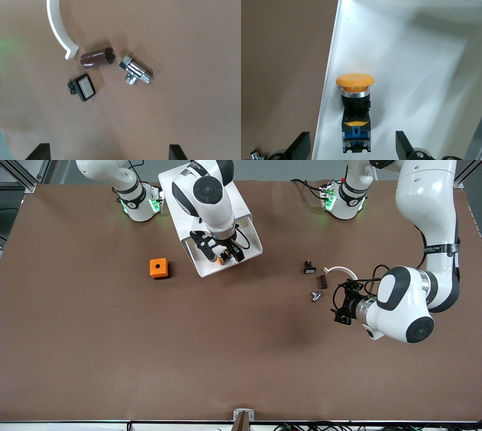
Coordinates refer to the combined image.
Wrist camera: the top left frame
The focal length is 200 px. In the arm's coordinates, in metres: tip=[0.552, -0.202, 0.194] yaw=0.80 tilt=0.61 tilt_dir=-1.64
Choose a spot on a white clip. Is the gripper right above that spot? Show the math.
White clip: at (53, 10)
Spot straight below the gripper: (174, 67)
Gap right in the picture ≈ -0.229 m
Gap up in the picture ≈ 0.079 m
Picture right, in the arm's axes = (cos(yaw), sin(yaw)) = (cos(0.80), sin(0.80)) = (0.697, 0.717)
Picture up, in the arm's axes = (-sin(yaw), cos(yaw)) = (-0.717, 0.697)
Move = gap right * picture right + gap up * picture up = -0.229 * (0.697, 0.717) + 0.079 * (-0.717, 0.697) = (-0.216, -0.109) m
New position = tip + move = (0.552, -0.202) + (-0.216, -0.109) = (0.336, -0.311) m
Distance to move = sqrt((-0.216)^2 + (-0.109)^2) = 0.242 m
Lined up (within 0.02 m)? 0.242 >= 0.02, so no
